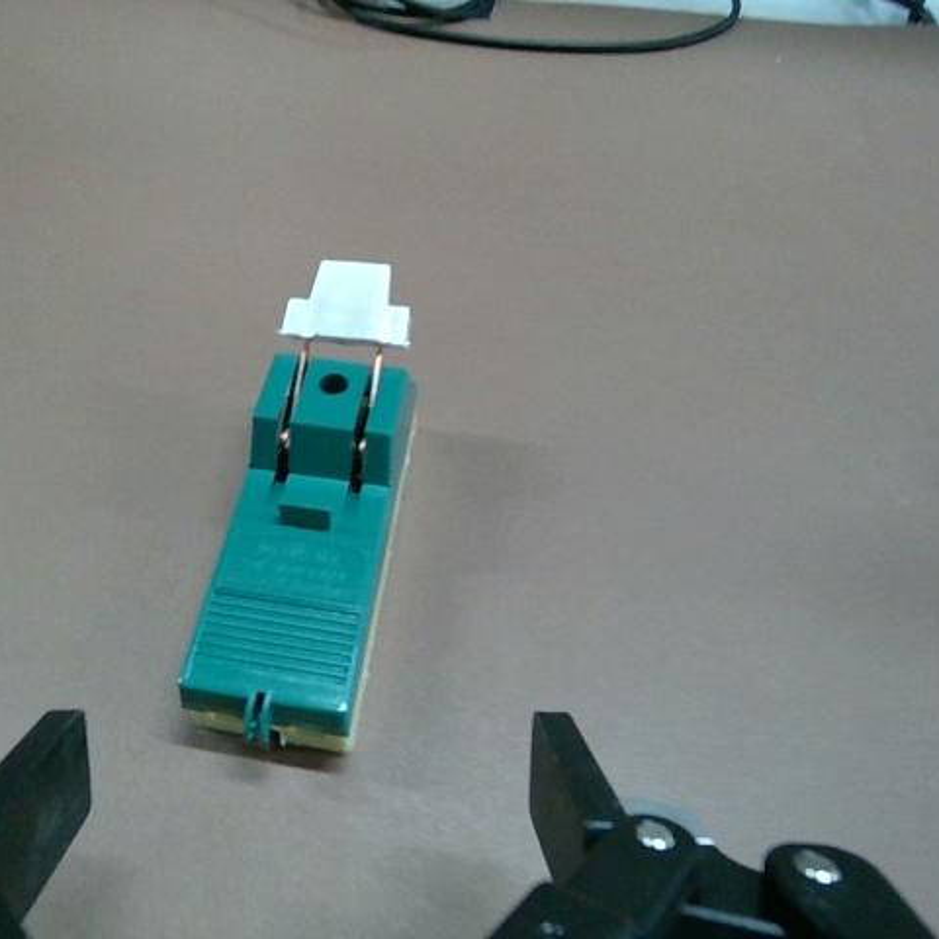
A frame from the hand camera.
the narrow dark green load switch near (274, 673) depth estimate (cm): 18.6
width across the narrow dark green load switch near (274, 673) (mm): 44
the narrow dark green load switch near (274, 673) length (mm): 141
